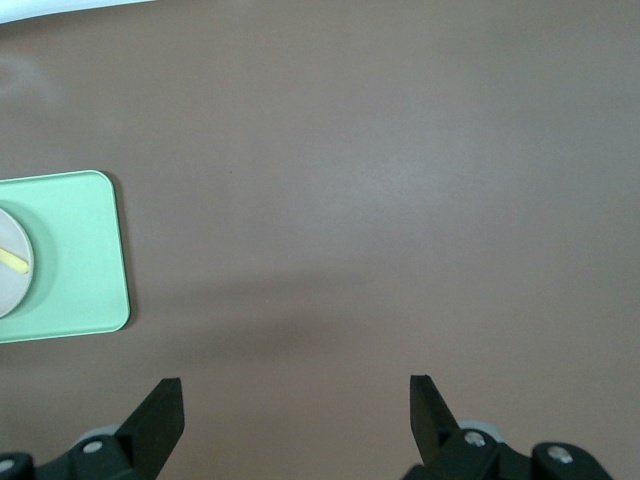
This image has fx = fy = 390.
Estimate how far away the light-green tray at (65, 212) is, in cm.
64.4
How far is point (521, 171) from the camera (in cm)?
61.1
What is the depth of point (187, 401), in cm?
64.3
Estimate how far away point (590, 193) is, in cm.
60.9
